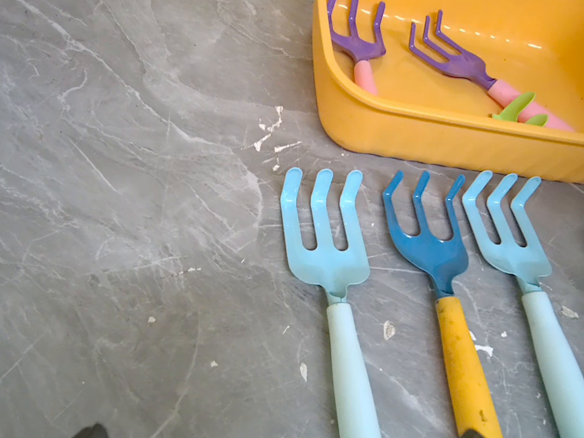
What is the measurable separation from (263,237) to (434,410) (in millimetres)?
166

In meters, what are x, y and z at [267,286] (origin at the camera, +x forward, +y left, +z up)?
(0.258, 0.019, -0.047)

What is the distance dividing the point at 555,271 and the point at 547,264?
1.8 cm

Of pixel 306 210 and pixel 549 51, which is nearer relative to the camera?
pixel 306 210

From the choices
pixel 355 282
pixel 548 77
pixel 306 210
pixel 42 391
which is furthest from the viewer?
pixel 548 77

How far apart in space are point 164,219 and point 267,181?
0.091m

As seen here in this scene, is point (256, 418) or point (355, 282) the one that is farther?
point (355, 282)

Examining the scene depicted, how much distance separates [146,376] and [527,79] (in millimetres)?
514

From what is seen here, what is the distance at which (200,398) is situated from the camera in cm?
21.0

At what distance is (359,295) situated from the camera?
27.2 cm

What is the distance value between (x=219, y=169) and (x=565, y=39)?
461mm

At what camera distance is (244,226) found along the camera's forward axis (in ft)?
0.917

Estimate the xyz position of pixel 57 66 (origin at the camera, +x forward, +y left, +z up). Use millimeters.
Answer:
(318, 212, 128)

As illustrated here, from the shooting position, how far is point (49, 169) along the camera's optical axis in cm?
26.5

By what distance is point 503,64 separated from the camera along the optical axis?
1.527 feet

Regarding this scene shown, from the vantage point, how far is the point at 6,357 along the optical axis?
0.197m

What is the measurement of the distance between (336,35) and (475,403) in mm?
355

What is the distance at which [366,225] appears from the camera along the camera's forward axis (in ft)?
1.008

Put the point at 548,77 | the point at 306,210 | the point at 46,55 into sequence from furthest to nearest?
the point at 548,77 → the point at 46,55 → the point at 306,210

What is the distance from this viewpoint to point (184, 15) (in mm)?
393

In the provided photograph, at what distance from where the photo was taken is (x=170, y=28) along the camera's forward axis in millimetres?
377

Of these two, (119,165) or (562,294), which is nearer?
(119,165)

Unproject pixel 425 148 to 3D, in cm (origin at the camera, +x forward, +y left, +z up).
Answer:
(32.8, -11.7, 5.7)
